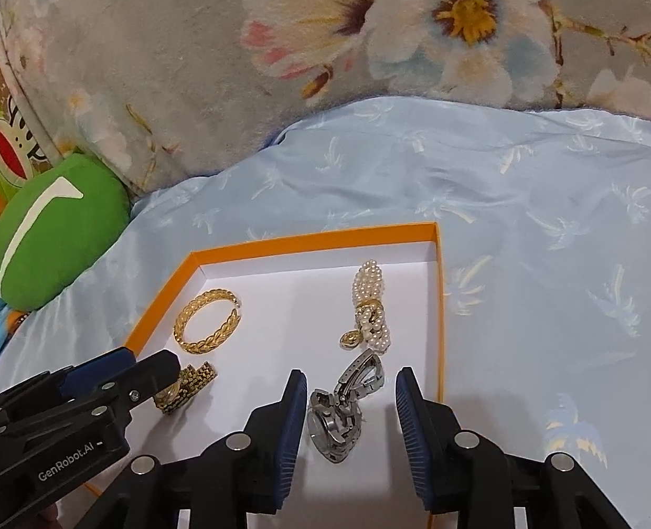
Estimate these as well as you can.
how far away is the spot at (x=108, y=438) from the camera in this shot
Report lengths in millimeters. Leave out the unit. 84
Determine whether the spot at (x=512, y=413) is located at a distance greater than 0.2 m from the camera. No.
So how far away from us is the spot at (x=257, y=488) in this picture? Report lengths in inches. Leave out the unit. 2.3
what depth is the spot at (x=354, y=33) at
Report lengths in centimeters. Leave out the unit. 29.7
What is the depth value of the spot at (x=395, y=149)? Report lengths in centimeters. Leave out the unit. 29.5
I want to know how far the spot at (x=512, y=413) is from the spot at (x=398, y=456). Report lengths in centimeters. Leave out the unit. 5.6
